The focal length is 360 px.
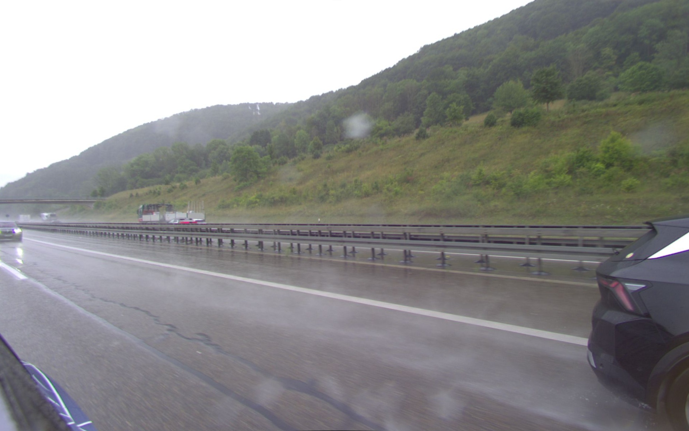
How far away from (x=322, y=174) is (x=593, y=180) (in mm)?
43980

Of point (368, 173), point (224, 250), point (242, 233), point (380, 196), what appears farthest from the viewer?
point (368, 173)

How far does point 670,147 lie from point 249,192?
66.4 m

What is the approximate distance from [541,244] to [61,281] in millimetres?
13031

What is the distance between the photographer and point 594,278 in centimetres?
244

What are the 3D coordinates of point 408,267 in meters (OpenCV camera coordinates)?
(2.11, 1.56, 10.88)

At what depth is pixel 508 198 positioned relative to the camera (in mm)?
33838

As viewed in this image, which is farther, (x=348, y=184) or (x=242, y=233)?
(x=348, y=184)

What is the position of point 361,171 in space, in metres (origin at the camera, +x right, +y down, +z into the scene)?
(3.88, -7.05, 60.95)

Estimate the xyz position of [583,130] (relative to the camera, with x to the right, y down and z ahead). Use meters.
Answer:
(29.47, -9.79, 43.20)

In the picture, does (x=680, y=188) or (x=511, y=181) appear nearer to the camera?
(x=680, y=188)

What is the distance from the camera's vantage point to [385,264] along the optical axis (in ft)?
38.2

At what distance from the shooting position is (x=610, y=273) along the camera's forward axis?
2469 millimetres

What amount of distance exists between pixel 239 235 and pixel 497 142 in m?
41.7

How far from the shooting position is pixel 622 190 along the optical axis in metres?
28.5

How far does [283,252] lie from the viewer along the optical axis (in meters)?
16.1

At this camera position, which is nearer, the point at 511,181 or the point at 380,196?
the point at 511,181

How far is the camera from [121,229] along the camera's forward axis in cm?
3462

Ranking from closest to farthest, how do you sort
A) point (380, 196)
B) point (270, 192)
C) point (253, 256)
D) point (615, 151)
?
point (253, 256) < point (615, 151) < point (380, 196) < point (270, 192)

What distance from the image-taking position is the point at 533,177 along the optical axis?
33.4 meters

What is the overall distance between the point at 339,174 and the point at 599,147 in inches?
1505

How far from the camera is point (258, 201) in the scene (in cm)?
6181

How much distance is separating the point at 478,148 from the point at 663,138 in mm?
19282
